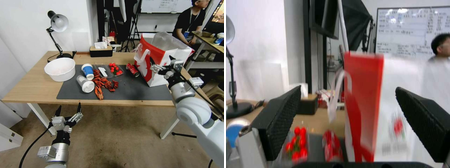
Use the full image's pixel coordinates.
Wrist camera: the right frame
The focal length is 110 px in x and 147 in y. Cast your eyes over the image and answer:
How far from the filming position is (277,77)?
2.293 ft

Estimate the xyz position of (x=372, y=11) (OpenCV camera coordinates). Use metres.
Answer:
(0.665, -1.047, 2.148)

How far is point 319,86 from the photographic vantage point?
132.2 cm

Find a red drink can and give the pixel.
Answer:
[332, 144]

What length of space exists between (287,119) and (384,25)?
2294 mm

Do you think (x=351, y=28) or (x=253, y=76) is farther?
(x=351, y=28)

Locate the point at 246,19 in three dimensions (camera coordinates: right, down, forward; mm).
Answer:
(-577, -308, 708)

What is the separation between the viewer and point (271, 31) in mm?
701

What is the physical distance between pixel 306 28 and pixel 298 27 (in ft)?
0.39

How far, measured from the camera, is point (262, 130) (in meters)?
0.07

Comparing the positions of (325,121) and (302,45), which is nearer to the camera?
(325,121)

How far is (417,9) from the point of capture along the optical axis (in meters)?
1.88

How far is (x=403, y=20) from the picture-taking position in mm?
1957

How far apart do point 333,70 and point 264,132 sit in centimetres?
174.0

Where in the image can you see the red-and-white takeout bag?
[363, 102]

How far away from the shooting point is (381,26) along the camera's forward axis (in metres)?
2.06

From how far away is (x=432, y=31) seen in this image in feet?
6.24

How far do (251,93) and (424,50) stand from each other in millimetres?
2517
